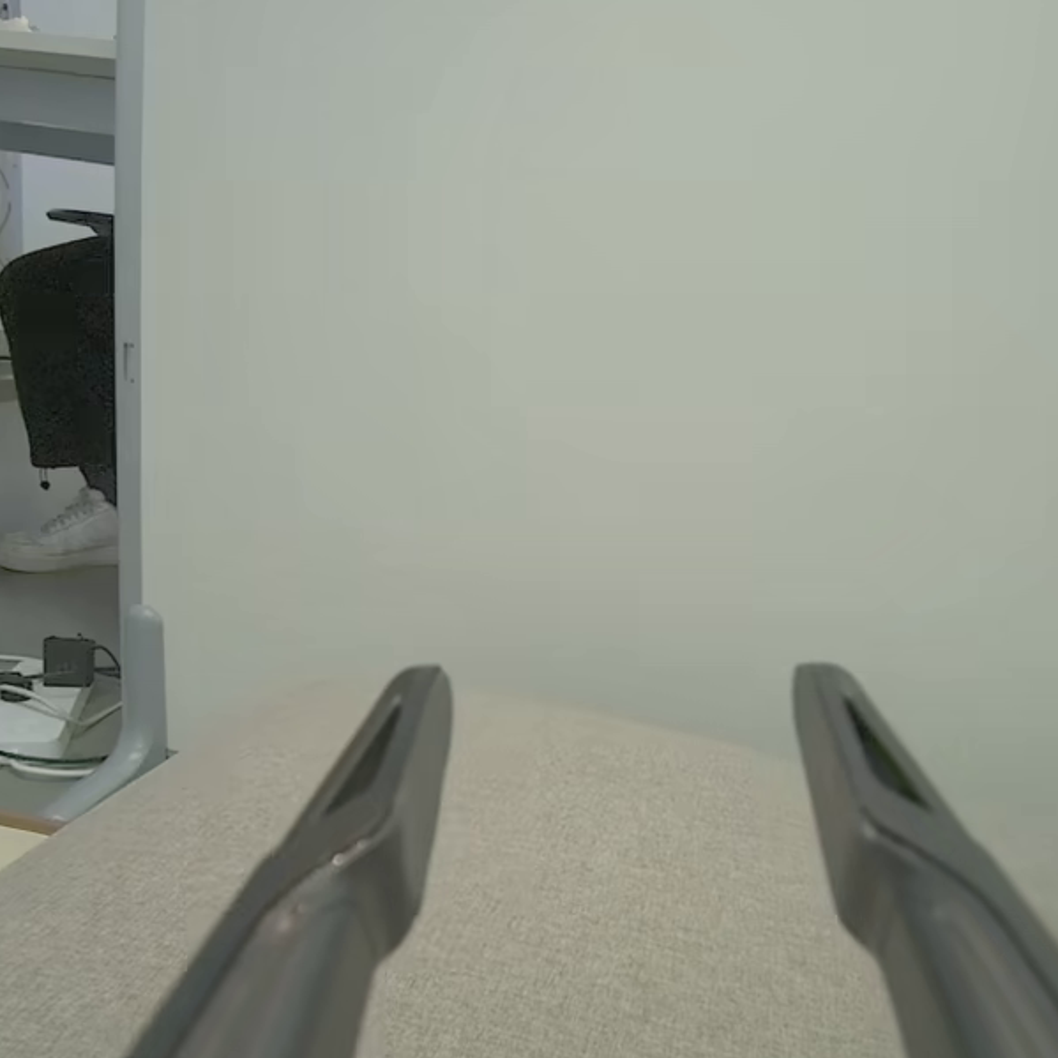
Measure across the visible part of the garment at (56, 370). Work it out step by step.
Real span ≈ 36.1 cm
Edge pixels: (53, 245), (59, 466)
Span in pixels = √((59 − 53)² + (466 − 245)²) = 221 px
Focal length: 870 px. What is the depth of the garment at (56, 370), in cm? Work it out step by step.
Distance from the camera = focal length × real span / span in pixels = 870 × 36.1 / 221 = 142.1 cm
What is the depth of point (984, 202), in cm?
66.3
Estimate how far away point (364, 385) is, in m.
0.77
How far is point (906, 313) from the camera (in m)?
0.69
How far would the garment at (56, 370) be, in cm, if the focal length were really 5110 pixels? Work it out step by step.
Distance from the camera = focal length × real span / span in pixels = 5110 × 36.1 / 221 = 834.7 cm
